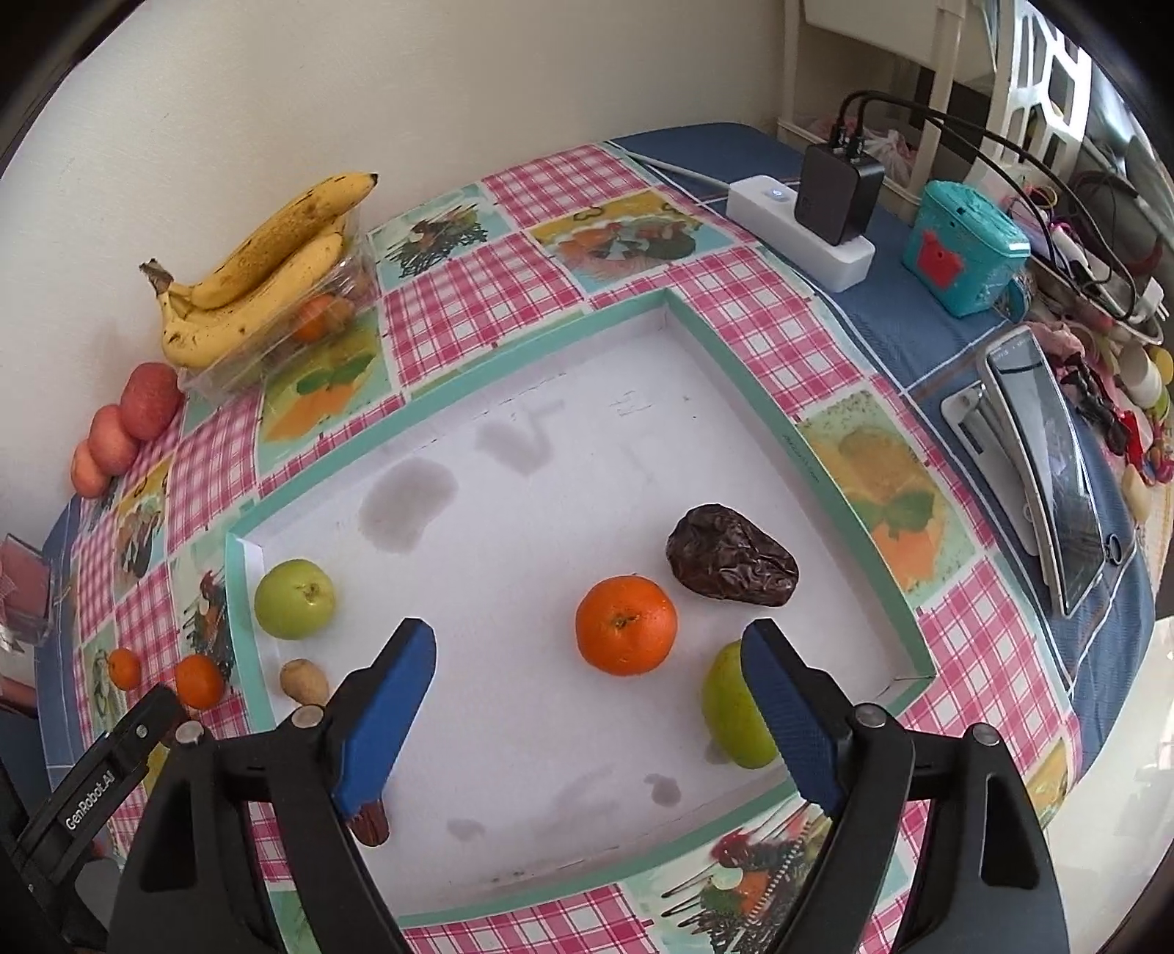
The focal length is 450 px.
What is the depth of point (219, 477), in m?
0.252
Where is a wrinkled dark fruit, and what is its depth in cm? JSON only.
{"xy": [719, 555], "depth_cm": 16.0}
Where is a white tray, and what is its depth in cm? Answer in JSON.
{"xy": [540, 475], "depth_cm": 21.8}
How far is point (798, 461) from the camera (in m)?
0.184
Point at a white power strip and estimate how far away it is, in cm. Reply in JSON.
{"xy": [760, 203], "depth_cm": 25.4}
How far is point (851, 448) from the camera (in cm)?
20.6
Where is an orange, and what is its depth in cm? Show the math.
Location: (625, 621)
Edge pixels: (575, 625), (676, 625)
Size in the image = 676 - 575 = 101 px
Physical size: about 3.7 cm
Distance = focal length * physical size / size in the image = 450 * 3.7 / 101 = 16.5 cm
